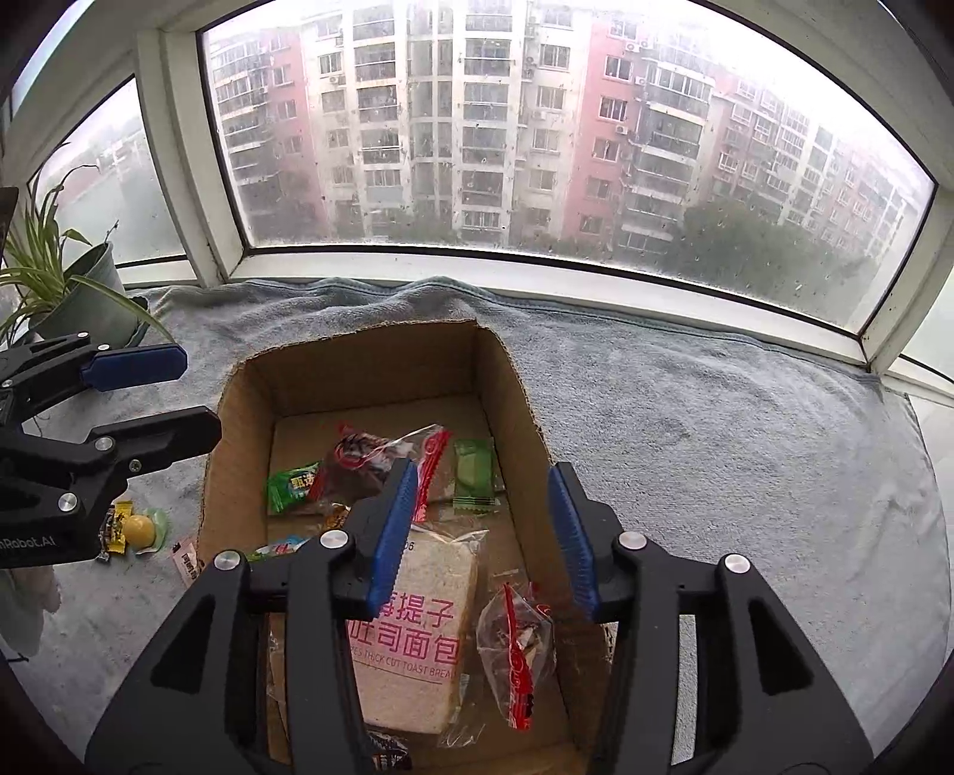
### Let's figure out how wide the green packet is. (in centimetres)
2.3

### need distance the small green candy located at column 291, row 486 to the toast bread pack located at column 423, row 625
(in centimetres)
11.9

### How far do you reckon the open cardboard box located at column 512, row 381 is from the green packet located at column 475, row 475 in centimetres?
6.0

